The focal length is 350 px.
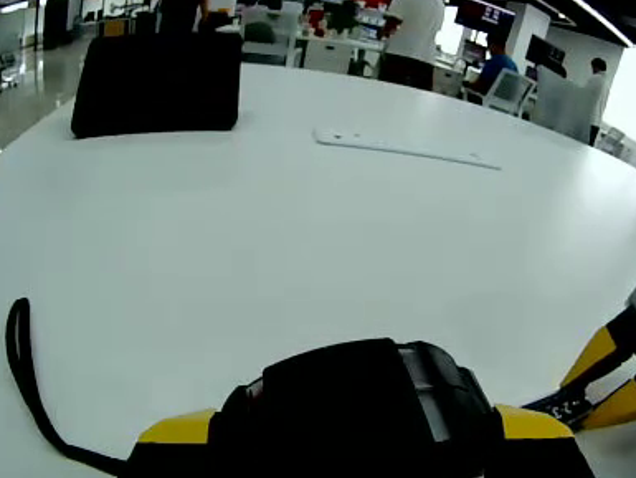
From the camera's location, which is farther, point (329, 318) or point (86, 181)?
point (86, 181)

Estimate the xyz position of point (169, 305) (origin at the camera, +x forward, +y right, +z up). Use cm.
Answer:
(19.0, -8.8, -3.8)

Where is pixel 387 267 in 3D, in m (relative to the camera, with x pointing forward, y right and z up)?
(0.243, 0.049, -0.020)

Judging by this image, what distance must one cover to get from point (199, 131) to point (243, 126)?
5.7cm

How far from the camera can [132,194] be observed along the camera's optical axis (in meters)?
0.271

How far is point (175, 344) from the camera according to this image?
170 mm

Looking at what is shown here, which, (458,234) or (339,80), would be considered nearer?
(458,234)

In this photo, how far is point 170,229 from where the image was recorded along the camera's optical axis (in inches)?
9.57

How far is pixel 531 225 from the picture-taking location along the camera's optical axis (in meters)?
0.332

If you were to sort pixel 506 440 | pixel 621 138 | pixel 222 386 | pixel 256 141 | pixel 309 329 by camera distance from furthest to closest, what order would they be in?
pixel 621 138
pixel 256 141
pixel 309 329
pixel 222 386
pixel 506 440

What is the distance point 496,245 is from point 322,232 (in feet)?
0.519

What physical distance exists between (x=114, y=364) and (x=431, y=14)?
116.49 inches

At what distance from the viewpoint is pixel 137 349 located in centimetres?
16.3

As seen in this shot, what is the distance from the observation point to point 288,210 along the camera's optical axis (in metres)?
0.282

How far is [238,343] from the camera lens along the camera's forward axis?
17.8cm

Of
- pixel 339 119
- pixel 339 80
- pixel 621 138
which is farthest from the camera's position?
pixel 621 138

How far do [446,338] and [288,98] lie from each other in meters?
0.487

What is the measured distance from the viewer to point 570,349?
192 millimetres

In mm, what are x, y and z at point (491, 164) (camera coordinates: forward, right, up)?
(466, 255, 112)

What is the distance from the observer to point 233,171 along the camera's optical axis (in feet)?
1.064

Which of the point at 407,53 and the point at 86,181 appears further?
the point at 407,53

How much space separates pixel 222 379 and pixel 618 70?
6.953 m

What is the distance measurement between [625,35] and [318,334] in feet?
23.062
